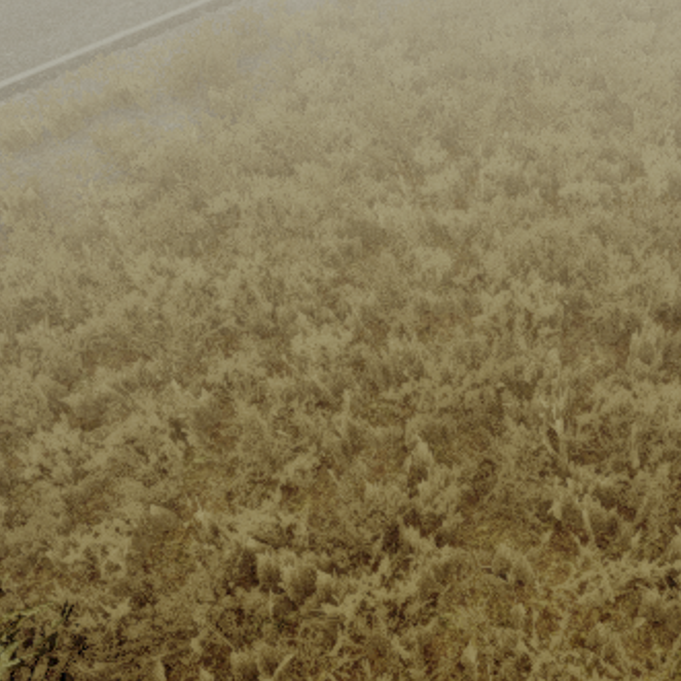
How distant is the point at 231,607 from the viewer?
3799 millimetres

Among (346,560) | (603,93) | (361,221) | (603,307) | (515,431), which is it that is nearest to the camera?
(346,560)

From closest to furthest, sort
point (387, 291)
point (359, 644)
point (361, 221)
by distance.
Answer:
point (359, 644) → point (387, 291) → point (361, 221)

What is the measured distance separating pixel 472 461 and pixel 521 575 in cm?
72

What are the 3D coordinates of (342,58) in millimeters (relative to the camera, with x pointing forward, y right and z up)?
(8938, 81, 3831)

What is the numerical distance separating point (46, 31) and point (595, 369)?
1098 cm

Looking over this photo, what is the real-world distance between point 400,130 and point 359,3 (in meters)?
4.34

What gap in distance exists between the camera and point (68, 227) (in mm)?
7103

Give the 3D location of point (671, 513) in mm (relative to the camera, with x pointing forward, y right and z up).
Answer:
(3937, 2107, -1096)

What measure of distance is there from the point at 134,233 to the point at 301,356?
2.48 meters

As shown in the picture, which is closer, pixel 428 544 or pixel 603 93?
pixel 428 544

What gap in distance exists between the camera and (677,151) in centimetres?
626

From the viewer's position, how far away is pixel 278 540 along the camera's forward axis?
430 cm

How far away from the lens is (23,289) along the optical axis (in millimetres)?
6668

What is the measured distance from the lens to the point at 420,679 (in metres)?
3.40

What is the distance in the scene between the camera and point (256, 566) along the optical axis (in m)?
4.36

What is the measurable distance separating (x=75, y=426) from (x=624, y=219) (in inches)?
195

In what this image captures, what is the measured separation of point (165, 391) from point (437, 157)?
11.9ft

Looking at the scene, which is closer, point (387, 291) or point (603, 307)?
point (603, 307)

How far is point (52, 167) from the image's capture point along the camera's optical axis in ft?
28.0

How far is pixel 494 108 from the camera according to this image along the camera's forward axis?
7226 millimetres

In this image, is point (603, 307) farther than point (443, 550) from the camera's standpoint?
Yes

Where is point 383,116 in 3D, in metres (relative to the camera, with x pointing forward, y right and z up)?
(7.11, 0.51, 2.44)
